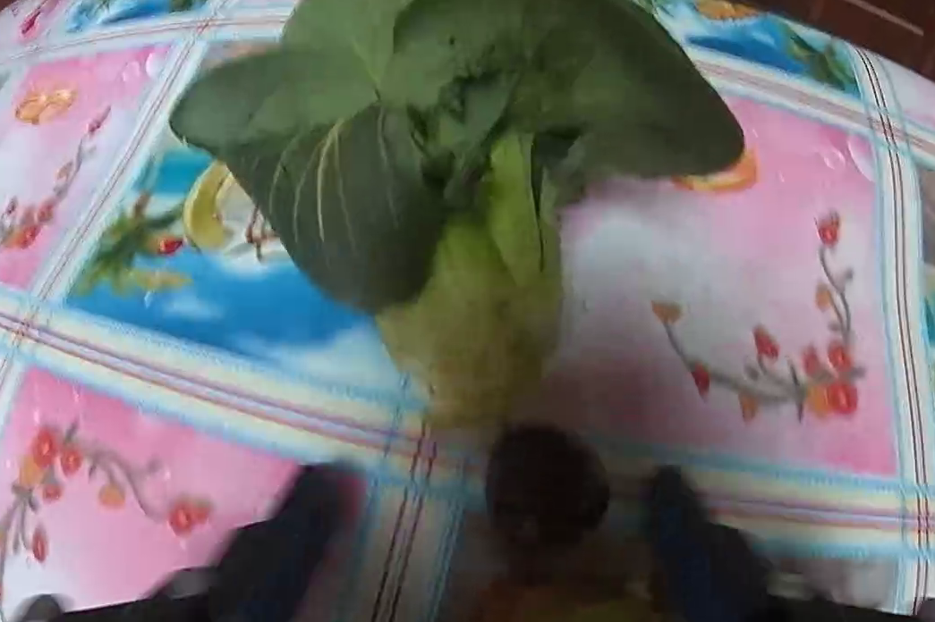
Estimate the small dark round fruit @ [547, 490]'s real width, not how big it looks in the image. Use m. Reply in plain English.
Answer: The estimated width of the small dark round fruit @ [547, 490] is 0.024 m.
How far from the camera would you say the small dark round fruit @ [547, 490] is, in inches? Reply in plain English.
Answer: Seen from the camera, the small dark round fruit @ [547, 490] lies at a depth of 3.8 in.
